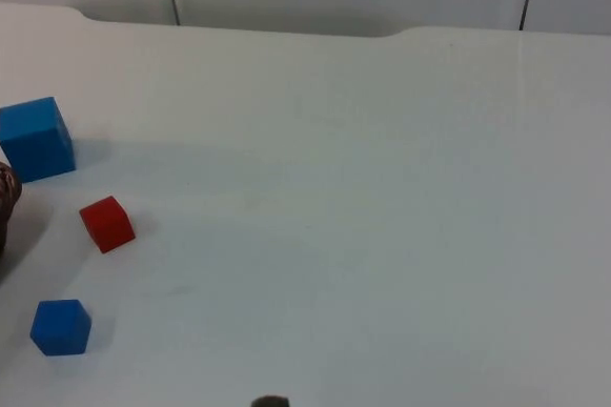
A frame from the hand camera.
Check which of the small blue cube at x=61, y=327 and the large blue cube at x=36, y=139 is farther from the camera. Answer: large blue cube
the red cube at x=107, y=223, width
Use m. Just the number. Answer: 0.031
the depth at the red cube at x=107, y=223 in m? Just the number. Answer: 0.508
